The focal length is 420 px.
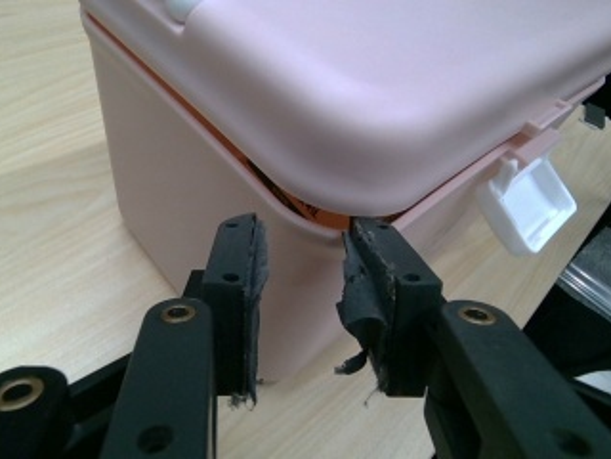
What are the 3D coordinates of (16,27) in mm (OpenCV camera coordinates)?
(-263, -183, 352)

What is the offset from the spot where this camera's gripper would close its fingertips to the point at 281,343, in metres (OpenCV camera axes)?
(-0.009, 0.038, 0.052)

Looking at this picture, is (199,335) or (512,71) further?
(512,71)

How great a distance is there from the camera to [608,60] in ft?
0.608

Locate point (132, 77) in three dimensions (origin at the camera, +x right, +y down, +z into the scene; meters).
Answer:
(-0.059, -0.052, 0.137)

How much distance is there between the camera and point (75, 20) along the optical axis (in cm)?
38.1

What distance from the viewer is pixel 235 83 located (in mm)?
91

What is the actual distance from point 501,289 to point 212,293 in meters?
0.259

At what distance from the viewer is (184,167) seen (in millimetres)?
140

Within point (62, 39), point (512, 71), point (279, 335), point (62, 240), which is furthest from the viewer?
point (62, 39)

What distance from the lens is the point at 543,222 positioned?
173 mm

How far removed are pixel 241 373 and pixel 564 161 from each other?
0.432 meters

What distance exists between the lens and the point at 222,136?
108 mm

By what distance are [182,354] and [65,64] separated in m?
0.367

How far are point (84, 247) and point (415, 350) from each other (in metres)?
0.211

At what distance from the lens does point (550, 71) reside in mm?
144

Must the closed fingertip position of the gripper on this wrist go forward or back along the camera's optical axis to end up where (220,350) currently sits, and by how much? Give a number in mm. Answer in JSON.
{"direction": "back", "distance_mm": 38}

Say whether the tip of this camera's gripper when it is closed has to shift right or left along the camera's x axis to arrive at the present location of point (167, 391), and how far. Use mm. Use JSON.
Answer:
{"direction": "left", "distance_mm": 18}

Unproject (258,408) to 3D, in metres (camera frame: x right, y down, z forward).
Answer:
(-0.023, 0.086, 0.198)

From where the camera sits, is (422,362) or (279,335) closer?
(422,362)

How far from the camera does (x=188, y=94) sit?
105mm

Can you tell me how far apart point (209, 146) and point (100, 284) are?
0.148 metres

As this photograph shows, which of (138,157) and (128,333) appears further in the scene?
(128,333)

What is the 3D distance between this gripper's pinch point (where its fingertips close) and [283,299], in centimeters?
2.3

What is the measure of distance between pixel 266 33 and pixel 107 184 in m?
0.214

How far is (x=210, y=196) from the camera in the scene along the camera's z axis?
13.2 centimetres

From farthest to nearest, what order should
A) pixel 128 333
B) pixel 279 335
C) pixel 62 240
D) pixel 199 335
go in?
pixel 62 240
pixel 128 333
pixel 279 335
pixel 199 335
